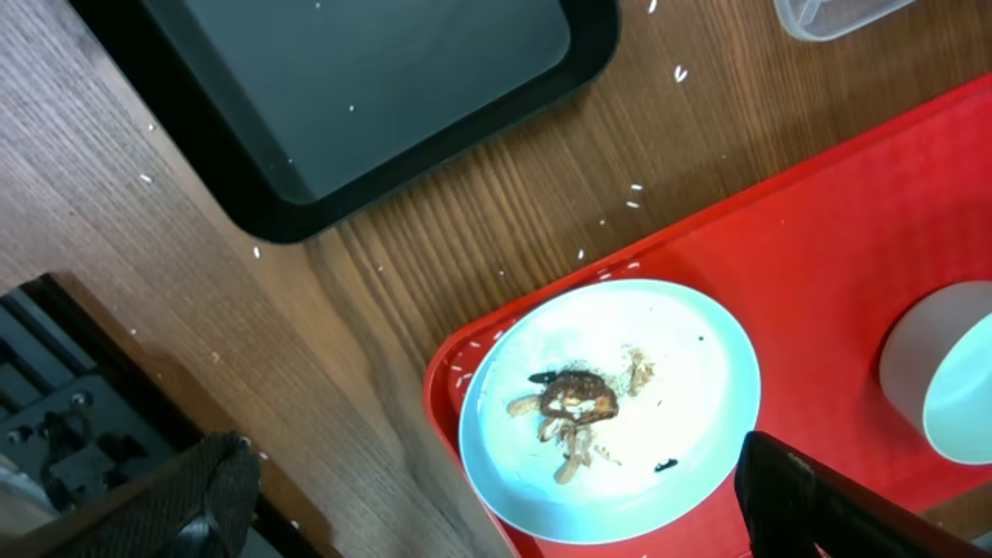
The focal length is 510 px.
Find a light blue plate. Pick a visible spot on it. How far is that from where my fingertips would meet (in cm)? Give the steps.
Where the fingertips would meet: pixel (492, 458), depth ≈ 9.5 cm
Light blue plate: pixel (625, 501), depth ≈ 33.7 cm
Forward = object depth - fingertip depth = 33.7 - 9.5 = 24.2 cm
Right of the fingertips ≈ 8.7 cm
Down from the fingertips ≈ 11.5 cm
Straight-line distance = √(forward² + right² + down²) = √(24.2² + 8.7² + 11.5²) = 28.2 cm
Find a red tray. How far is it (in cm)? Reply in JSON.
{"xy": [859, 231], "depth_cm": 30.1}
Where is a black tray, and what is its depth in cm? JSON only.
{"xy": [473, 87], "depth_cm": 24.6}
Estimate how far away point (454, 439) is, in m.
0.307
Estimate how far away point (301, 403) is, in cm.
29.6
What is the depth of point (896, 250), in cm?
30.9
